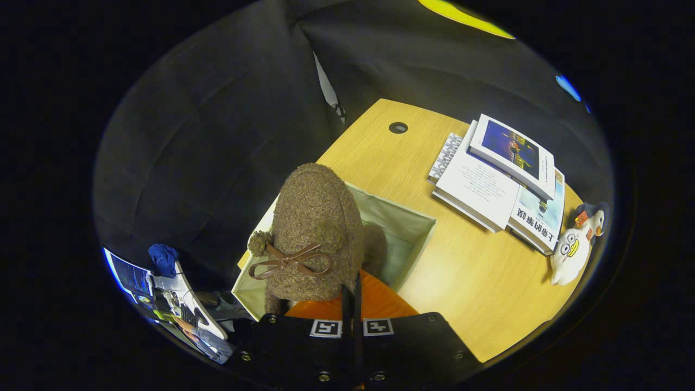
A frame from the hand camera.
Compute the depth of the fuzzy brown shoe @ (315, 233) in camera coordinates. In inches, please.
4.3 inches
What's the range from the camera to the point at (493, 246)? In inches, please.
11.2 inches
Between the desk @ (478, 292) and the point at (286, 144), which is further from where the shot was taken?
the point at (286, 144)
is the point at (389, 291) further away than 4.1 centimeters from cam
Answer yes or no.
yes
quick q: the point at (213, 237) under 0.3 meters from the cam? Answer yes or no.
no
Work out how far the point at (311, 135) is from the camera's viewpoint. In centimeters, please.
86.2 centimeters
